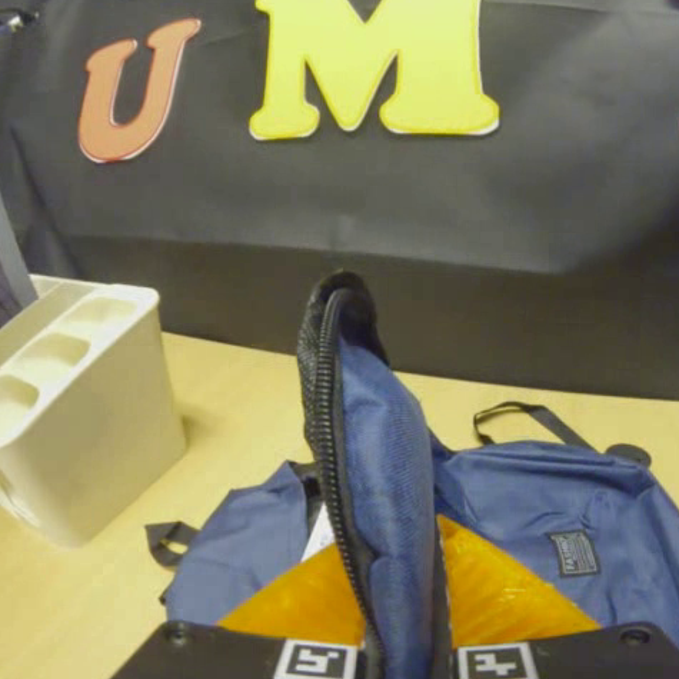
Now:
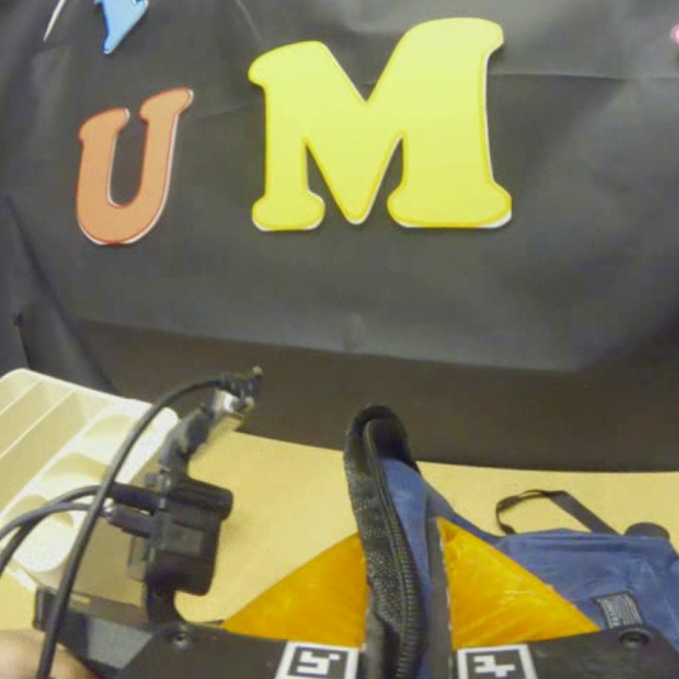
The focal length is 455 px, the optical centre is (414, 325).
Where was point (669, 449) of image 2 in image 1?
[654, 375]
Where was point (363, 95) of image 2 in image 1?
[363, 17]
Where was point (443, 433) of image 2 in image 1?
[425, 340]
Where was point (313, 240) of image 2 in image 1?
[307, 149]
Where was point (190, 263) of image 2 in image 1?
[186, 176]
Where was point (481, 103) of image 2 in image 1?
[474, 25]
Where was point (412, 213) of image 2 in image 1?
[403, 120]
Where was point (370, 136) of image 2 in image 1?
[367, 53]
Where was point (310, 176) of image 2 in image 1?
[308, 89]
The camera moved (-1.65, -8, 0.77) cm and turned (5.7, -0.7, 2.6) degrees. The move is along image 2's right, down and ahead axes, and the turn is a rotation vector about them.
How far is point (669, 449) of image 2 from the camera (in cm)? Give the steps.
Match in image 1: (654, 375)
Lens distortion: too large to triangulate
Estimated depth ≈ 52.7 cm
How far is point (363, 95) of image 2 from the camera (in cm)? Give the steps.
Match in image 1: (363, 17)
Lens distortion: too large to triangulate
Estimated depth ≈ 51.0 cm
